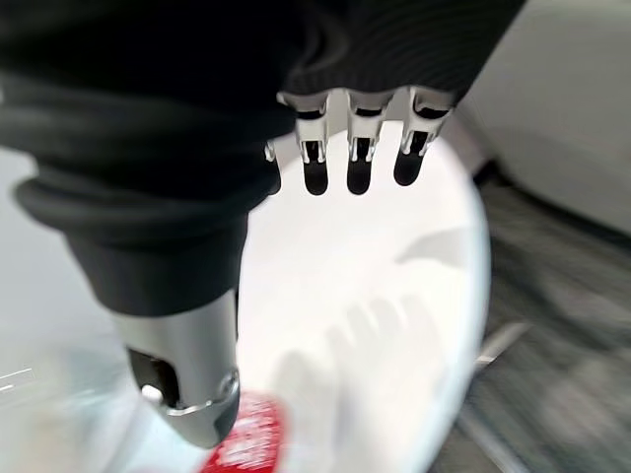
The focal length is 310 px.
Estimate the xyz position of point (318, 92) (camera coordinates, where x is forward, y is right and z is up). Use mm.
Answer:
(71, 4, 36)

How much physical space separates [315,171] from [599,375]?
650 millimetres

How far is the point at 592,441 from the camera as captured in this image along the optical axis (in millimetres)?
482

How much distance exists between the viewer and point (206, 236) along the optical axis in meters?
0.06

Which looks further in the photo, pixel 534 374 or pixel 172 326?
pixel 534 374

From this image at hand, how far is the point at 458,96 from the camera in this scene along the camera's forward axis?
0.281 ft

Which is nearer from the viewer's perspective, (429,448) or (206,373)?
(206,373)

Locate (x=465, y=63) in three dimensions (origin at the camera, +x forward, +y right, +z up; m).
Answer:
(0.065, 0.034, 0.039)

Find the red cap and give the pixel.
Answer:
(251,444)

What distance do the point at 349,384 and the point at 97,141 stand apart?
200 millimetres

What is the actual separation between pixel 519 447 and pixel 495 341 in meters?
0.19

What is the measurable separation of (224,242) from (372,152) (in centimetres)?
12.2

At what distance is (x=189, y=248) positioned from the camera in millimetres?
60

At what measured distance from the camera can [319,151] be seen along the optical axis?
0.15 meters

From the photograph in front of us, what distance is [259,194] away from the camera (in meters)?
0.07

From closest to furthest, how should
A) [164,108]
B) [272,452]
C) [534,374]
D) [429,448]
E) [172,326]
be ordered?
1. [164,108]
2. [172,326]
3. [429,448]
4. [272,452]
5. [534,374]

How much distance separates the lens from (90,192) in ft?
0.17

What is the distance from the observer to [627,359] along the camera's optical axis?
0.50 metres
